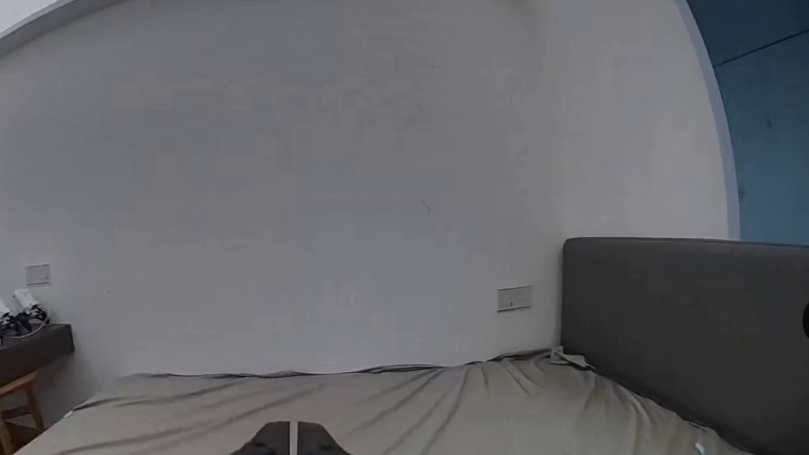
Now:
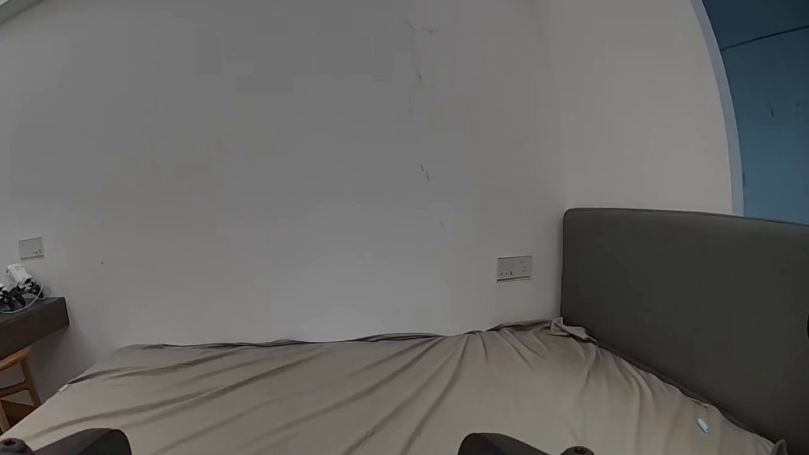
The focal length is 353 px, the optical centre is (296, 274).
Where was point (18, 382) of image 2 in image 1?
[22, 405]
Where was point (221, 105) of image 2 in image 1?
[227, 140]
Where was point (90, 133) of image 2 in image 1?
[98, 163]
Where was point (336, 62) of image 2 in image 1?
[339, 98]
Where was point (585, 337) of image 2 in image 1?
[584, 365]
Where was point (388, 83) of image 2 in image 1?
[389, 119]
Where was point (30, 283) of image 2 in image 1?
[37, 309]
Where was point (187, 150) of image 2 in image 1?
[193, 184]
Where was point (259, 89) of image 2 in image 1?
[264, 124]
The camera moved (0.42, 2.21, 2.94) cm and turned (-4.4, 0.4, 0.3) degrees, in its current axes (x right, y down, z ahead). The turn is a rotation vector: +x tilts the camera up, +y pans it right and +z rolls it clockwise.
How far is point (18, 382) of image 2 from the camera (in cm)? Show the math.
Match in image 1: (22, 405)
Lens distortion: too large to triangulate
Depth by eye ≈ 125.8 cm
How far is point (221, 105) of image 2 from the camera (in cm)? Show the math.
Match in image 1: (227, 140)
Lens distortion: too large to triangulate
Depth by eye ≈ 126.5 cm
